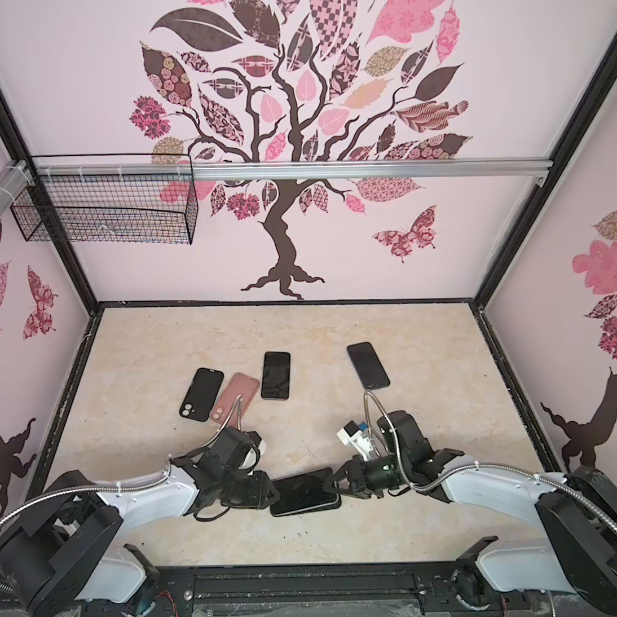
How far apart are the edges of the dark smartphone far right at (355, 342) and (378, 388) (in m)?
0.145
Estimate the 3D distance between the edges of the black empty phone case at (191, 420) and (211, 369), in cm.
14.6
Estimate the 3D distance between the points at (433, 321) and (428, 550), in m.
0.638
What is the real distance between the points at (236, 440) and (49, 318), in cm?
65.2
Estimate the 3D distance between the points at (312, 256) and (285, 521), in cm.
70.9
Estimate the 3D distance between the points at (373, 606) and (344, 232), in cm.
86.1
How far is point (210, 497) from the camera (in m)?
0.669
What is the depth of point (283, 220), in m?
1.089
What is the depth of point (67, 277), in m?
1.140
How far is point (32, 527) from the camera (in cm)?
44.8
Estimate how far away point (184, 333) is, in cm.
116.6
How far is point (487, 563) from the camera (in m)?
0.629
